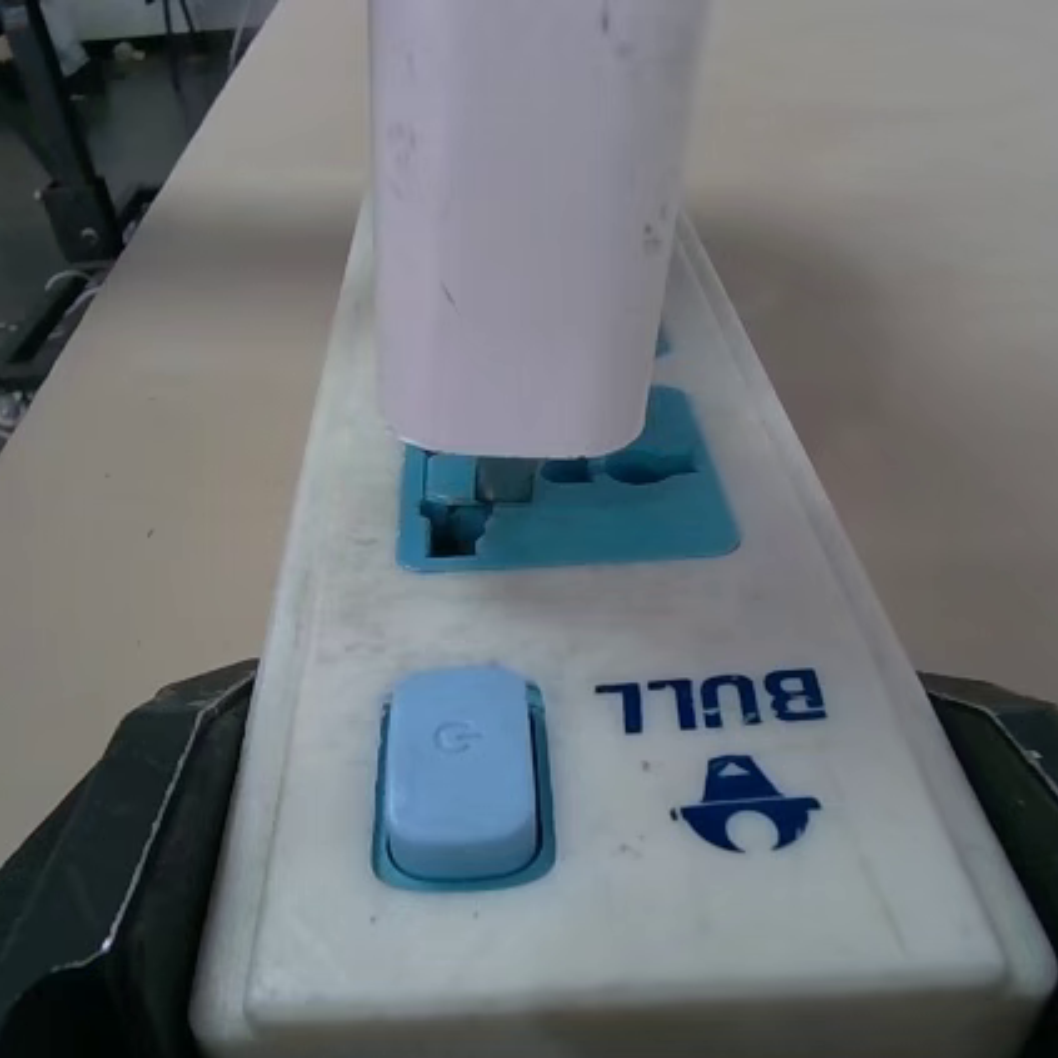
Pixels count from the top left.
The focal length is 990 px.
The breadth of the blue switch at (458,744) is about 0.011 m.
The camera depth at the blue switch at (458,744) is 0.072 m.
